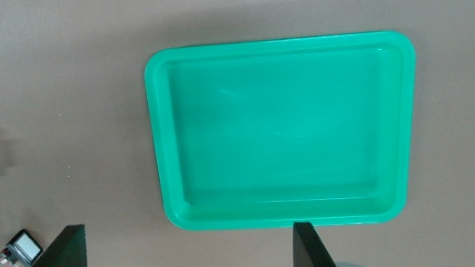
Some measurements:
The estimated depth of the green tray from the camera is 483 mm.
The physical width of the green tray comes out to 336 mm.
